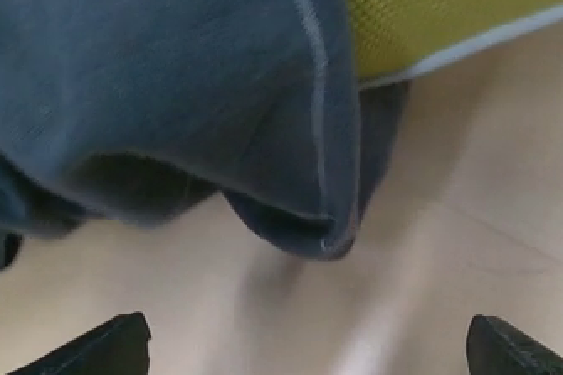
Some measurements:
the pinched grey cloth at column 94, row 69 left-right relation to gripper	Left
